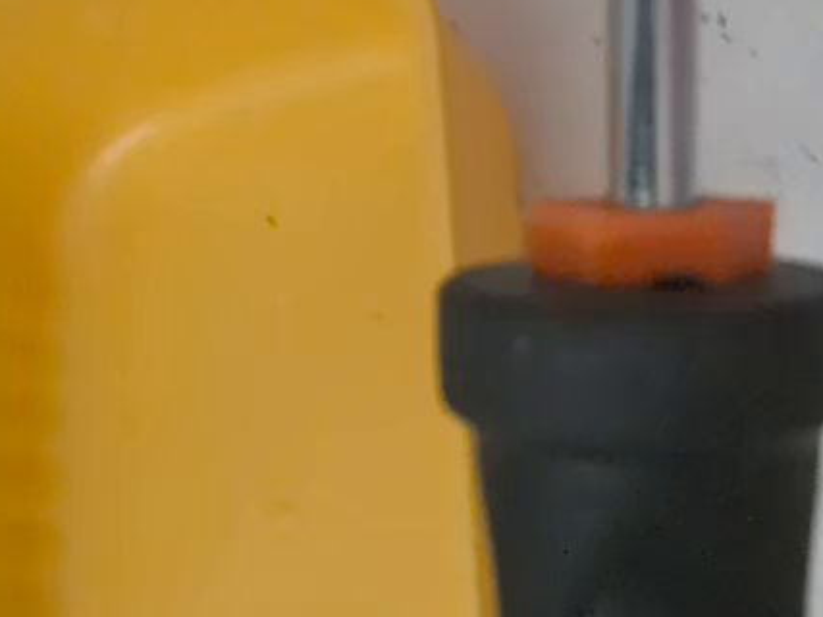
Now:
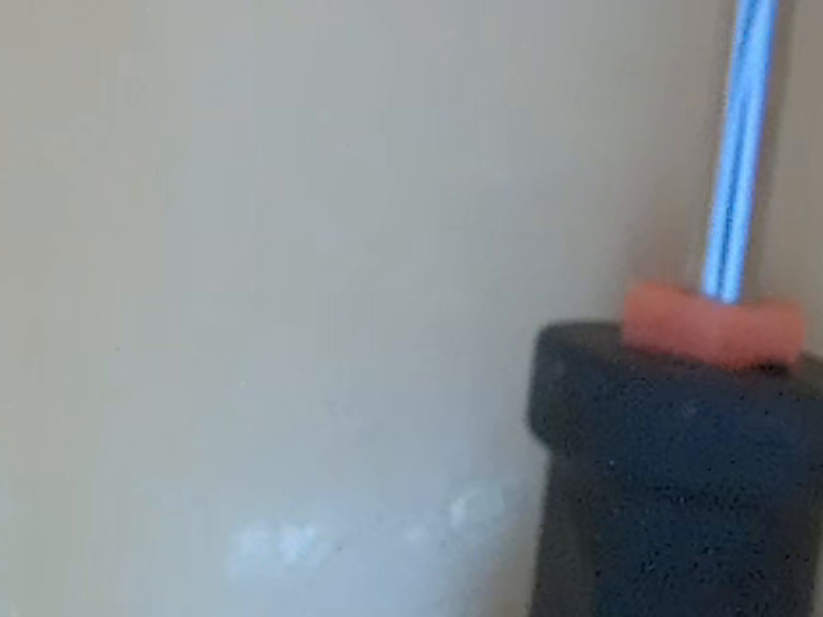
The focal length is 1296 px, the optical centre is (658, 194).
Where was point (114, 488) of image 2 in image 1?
[128, 526]
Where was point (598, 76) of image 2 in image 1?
[270, 355]
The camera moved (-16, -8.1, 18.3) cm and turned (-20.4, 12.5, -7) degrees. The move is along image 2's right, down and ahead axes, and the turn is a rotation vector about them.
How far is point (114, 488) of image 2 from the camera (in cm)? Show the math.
Same point in image 1: (128, 526)
Lens distortion: small, but non-square pixels can throw off triangulation
Depth ≈ 11.8 cm
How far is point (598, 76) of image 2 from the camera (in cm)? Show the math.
Same point in image 1: (270, 355)
Lens distortion: small, but non-square pixels can throw off triangulation
Depth ≈ 10.8 cm
